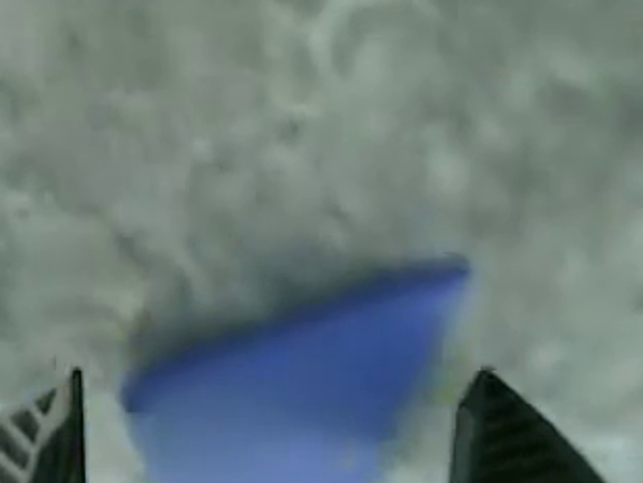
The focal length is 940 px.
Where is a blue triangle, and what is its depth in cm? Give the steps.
Location: (265, 425)
Opposite edges: (172, 360), (376, 476)
Size in the image = √((376 - 172)² + (476 - 360)²) = 235 px
Physical size ≈ 3.8 cm
Depth = focal length × physical size / size in the image = 940 × 3.8 / 235 = 15.2 cm
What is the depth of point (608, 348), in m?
0.14
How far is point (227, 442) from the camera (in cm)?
14.7
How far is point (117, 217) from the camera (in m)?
0.13
